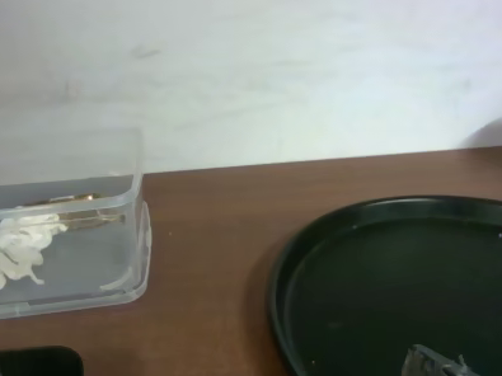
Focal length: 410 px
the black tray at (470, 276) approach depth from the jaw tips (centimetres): 24.7
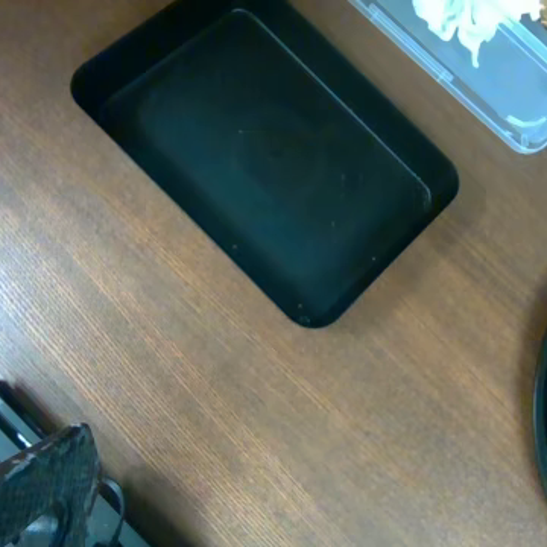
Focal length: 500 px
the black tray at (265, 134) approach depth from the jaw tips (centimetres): 36.0
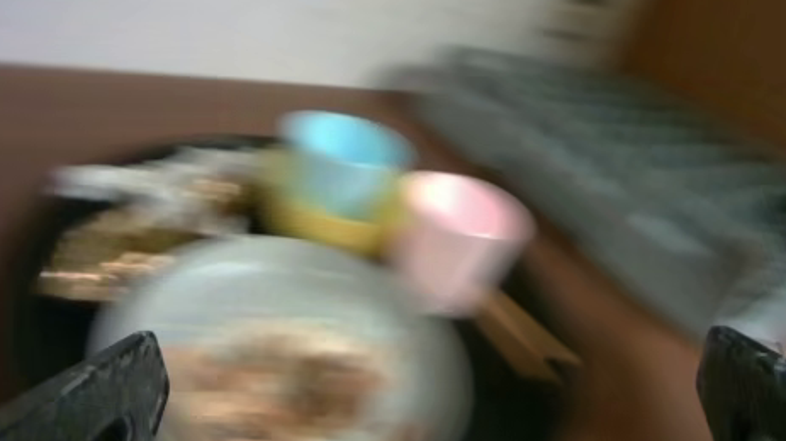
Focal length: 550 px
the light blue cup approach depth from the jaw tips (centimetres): 26.9
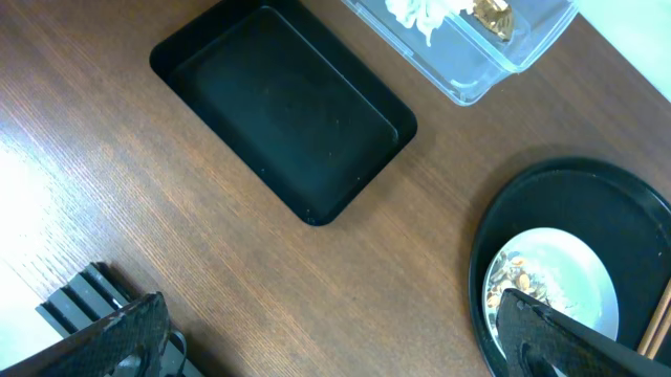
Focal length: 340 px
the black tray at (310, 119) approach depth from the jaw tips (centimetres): 35.0
